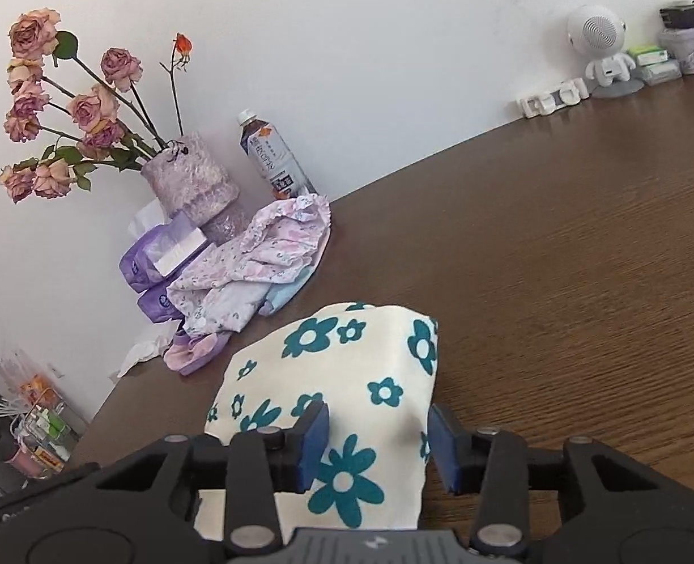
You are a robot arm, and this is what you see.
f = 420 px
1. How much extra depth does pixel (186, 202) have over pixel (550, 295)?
16.6 inches
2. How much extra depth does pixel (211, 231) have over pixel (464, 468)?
23.9 inches
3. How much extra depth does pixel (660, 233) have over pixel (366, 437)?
2.9 inches
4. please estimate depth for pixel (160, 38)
24.3 inches
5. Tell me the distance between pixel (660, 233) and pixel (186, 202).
25.6 inches
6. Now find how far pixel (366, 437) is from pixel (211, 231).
24.3 inches
